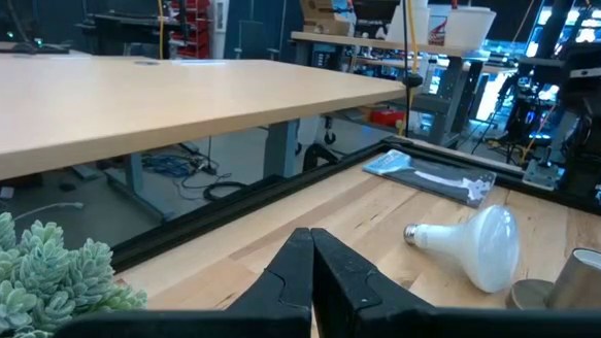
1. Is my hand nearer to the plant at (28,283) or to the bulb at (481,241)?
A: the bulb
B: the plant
B
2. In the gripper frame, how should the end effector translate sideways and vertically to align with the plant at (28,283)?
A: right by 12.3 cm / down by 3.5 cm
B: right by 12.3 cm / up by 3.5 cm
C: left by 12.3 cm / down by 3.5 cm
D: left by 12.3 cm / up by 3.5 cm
C
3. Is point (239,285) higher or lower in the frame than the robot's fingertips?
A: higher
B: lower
B
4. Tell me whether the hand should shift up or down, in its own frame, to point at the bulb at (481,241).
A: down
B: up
A
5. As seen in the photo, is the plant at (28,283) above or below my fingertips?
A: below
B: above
A
